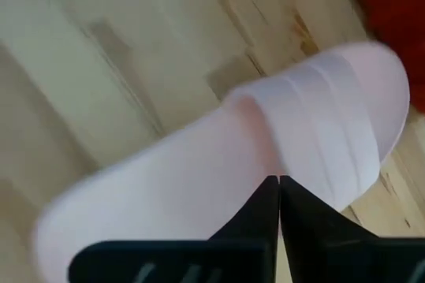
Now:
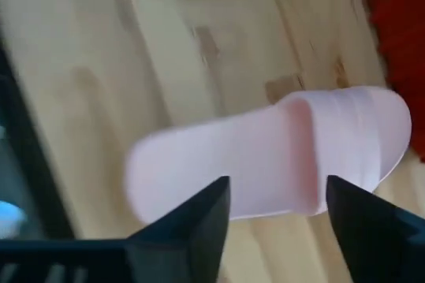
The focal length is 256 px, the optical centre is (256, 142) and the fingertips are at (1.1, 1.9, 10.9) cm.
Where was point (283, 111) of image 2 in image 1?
[232, 112]
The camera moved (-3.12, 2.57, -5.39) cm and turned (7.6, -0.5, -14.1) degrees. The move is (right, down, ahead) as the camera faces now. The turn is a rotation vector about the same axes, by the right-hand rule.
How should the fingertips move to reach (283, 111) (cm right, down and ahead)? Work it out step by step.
Match in image 1: (232, 112)
Lens distortion: small
Without the rotation = (232, 112) rotated by (-7.6, 0.5, 14.1) degrees = (238, 141)
Disparity in x = 238 − 283 = -45 px
Pixels from centre = 238 − 256 = -18 px
Depth = (focal length × move right − pixels from centre × move ahead) / disparity = (256 × (-3.12) − (-18) × (-5.39)) / (-45) = (-798.72 − 97.02) / (-45) = -895.74 / (-45) = 19.9 cm
Right of the camera = (x − centre x) × depth / focal length = (283 − 256) × 19.9 / 256 = 2.1 cm
Down from the camera = (y − centre y) × depth / focal length = (111 − 142) × 19.9 / 256 = -2.4 cm
Offset = (right, down, depth) − fingertips = (2.1, -2.4, 19.9) − (1.1, 1.9, 10.9) = (1.0, -4.3, 9.0) cm
Between the fingers? no
